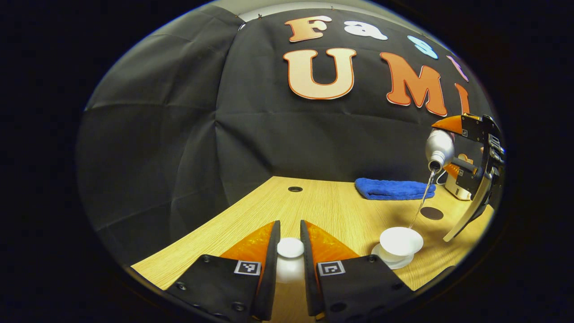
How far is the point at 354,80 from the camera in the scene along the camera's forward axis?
455mm

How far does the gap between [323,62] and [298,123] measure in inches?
13.92

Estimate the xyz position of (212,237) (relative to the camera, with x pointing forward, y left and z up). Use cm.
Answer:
(23.0, 15.3, -16.8)

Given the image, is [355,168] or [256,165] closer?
[355,168]

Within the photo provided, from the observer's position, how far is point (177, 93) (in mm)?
346

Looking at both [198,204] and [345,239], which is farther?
[198,204]

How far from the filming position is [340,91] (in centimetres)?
49.6

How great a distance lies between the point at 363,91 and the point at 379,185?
455 mm

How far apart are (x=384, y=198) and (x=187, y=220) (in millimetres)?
779

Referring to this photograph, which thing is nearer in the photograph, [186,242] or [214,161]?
[186,242]

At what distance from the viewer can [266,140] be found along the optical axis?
656 mm

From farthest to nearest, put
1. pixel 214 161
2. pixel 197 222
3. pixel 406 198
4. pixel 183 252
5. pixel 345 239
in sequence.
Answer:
pixel 214 161
pixel 197 222
pixel 406 198
pixel 345 239
pixel 183 252

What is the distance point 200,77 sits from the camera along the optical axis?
42.0 centimetres

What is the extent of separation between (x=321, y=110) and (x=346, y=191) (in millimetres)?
398

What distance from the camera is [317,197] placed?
1.622 ft

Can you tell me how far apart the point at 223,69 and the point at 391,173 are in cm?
102.1

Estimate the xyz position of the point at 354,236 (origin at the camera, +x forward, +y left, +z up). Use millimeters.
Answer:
(257, -149, -179)

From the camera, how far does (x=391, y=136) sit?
0.49 m

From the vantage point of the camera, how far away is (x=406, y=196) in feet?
1.30

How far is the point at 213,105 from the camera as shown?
0.55 m

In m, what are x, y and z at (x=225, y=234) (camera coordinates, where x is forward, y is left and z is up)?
(0.251, 0.131, -0.165)

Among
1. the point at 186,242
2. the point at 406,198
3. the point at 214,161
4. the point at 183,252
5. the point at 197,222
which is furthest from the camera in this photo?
the point at 214,161

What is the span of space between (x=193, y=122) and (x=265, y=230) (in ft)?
1.84
